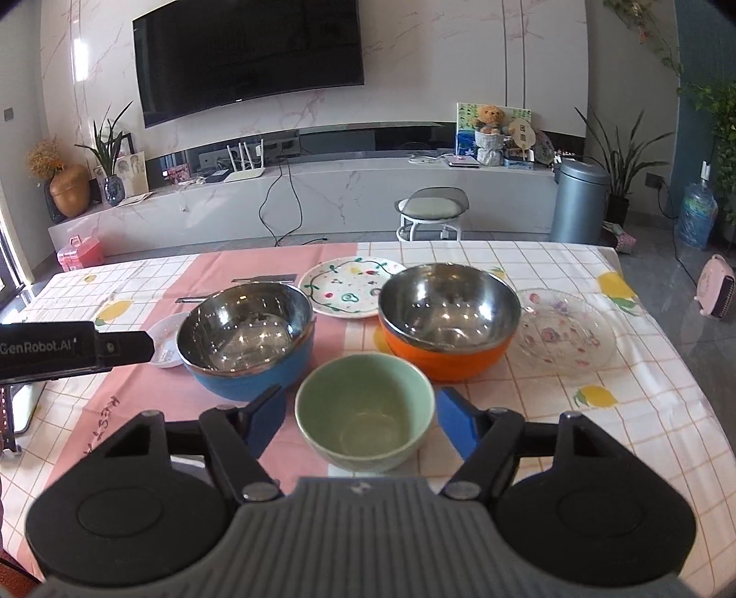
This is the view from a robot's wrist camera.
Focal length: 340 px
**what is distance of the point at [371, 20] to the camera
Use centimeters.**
115.0 centimeters.

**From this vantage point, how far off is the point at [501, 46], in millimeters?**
1165 millimeters.

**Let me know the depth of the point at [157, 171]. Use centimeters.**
163.2 centimeters.

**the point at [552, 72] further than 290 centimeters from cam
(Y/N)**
N.

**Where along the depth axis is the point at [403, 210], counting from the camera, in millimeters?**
1197 millimeters.

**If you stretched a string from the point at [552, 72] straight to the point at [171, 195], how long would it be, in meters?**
1.996 meters.

